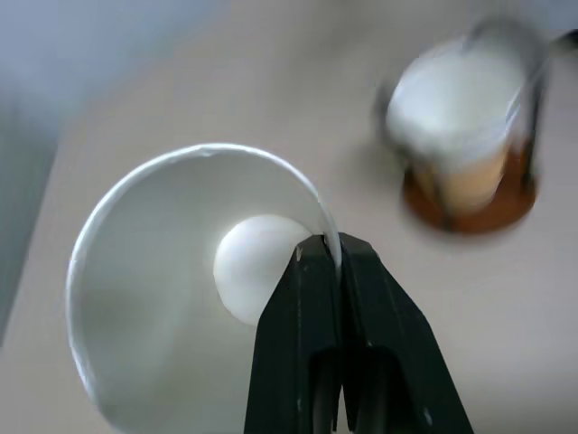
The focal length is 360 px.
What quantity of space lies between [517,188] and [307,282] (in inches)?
10.82

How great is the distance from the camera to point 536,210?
0.27m

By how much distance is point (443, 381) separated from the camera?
0.191 ft

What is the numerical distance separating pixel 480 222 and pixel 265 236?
0.22 meters

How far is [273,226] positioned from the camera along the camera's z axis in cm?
13.4

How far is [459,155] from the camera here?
0.22 m

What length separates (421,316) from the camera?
0.216ft

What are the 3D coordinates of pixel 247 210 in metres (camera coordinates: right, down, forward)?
(-0.015, -0.003, 0.132)

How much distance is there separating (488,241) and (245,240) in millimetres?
225

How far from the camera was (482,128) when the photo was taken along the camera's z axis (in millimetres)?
206

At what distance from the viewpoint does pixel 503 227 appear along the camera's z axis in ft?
0.90

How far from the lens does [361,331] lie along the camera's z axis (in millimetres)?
61

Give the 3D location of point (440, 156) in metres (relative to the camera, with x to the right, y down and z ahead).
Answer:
(0.095, -0.039, 0.222)

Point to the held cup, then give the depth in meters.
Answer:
(194, 280), 0.132 meters

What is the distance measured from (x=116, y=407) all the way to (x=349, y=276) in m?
0.06

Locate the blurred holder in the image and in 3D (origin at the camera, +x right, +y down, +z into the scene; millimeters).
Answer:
(516, 196), at (178, -17, 276)
